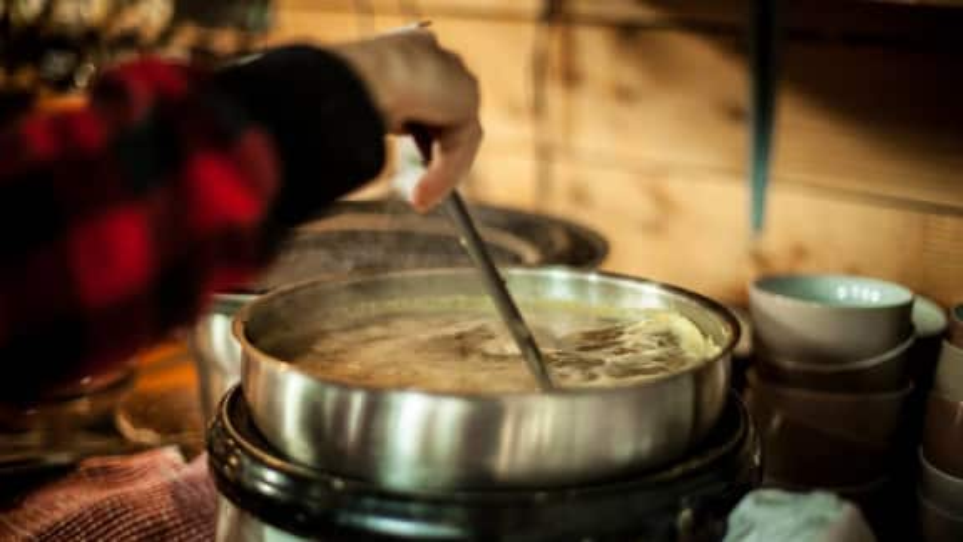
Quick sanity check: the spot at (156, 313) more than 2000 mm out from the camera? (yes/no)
no
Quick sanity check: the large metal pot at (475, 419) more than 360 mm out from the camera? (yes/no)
yes
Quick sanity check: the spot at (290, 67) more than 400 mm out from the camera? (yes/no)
yes
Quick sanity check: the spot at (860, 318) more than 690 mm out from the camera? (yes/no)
yes
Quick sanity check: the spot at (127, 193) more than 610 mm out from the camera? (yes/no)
yes
